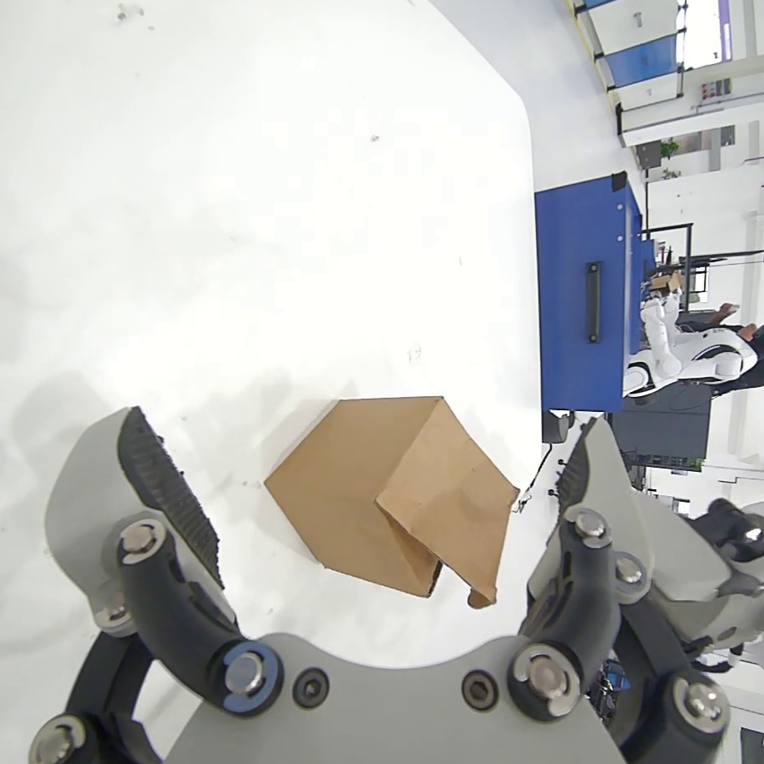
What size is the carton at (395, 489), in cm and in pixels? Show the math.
Real span ≈ 14.0 cm
Opposite edges: (275, 466), (508, 511)
Span in the image = √((508 - 275)² + (511 - 466)²) = 237 px
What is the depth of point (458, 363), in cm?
42.6
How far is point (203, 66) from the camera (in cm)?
17.7
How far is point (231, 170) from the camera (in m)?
0.195
